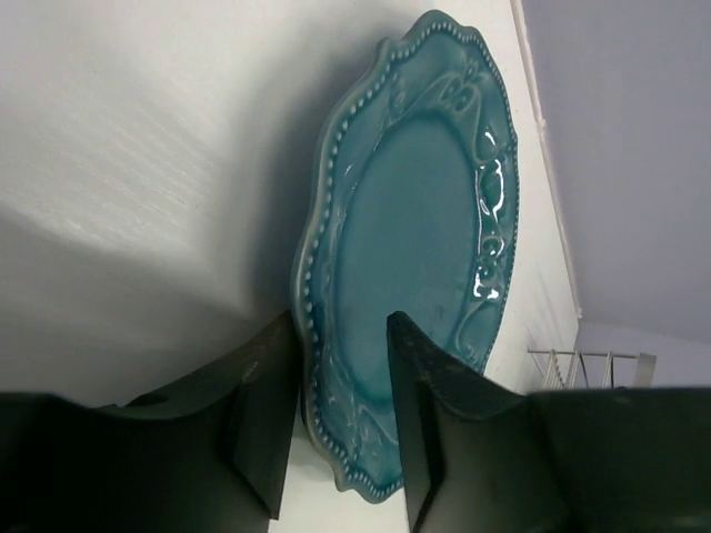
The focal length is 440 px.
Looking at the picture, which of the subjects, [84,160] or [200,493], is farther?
[84,160]

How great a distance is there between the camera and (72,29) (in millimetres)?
83

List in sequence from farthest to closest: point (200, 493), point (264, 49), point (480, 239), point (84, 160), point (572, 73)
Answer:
1. point (572, 73)
2. point (480, 239)
3. point (264, 49)
4. point (84, 160)
5. point (200, 493)

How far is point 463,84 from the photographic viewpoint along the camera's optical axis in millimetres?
188

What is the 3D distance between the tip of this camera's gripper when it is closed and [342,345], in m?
0.015

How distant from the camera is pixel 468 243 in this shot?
0.246m

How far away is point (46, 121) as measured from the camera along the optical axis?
0.082 meters

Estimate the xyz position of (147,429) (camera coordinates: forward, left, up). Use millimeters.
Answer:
(47, 23, -17)

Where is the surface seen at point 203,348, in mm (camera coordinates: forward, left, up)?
(119, 43, -21)

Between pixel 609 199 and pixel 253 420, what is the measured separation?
0.506 m

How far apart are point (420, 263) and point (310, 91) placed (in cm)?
9.5

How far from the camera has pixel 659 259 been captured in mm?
552

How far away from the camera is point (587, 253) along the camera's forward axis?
0.602 m

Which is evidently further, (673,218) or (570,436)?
(673,218)

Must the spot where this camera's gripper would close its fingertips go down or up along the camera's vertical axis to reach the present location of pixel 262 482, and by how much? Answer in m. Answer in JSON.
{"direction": "down", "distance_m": 0.031}

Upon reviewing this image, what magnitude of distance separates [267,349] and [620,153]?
1.413 feet

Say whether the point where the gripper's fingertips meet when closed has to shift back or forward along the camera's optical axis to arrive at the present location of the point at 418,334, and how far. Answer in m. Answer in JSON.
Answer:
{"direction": "back", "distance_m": 0.031}

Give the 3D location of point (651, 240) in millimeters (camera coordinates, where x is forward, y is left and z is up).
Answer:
(522, -355, 40)

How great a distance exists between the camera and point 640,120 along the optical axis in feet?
1.214

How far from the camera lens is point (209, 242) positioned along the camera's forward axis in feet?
0.381

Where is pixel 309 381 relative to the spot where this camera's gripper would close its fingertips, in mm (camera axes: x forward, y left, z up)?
(-22, 9, -16)

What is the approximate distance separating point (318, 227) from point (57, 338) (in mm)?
64

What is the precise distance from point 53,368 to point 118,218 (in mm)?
34

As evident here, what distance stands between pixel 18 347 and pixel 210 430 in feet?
0.159

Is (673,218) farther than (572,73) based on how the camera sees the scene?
Yes

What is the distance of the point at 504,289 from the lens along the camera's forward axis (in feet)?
0.888

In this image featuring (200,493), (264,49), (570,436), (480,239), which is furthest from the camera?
(480,239)
